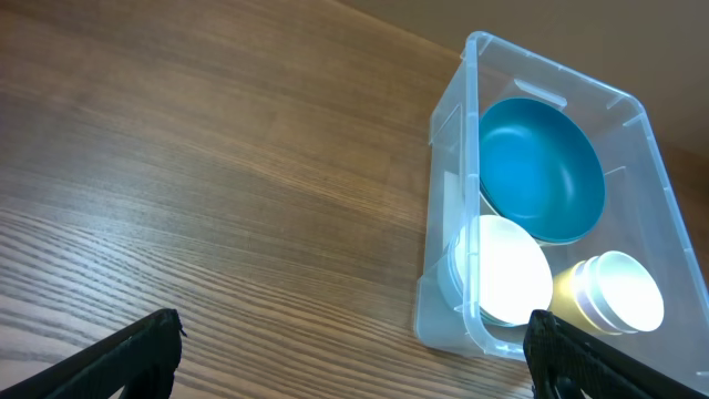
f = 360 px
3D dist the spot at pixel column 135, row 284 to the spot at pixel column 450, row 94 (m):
0.424
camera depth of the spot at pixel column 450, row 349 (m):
0.376
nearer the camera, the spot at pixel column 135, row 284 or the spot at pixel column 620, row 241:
spot at pixel column 135, row 284
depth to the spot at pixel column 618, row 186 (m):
0.481
